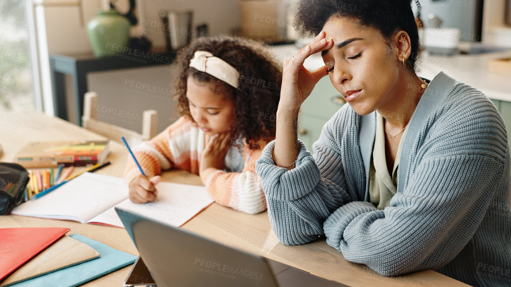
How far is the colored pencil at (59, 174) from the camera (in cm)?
143.0
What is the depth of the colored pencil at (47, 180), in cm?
136.0
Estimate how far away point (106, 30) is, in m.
2.73
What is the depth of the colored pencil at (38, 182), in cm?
133.3
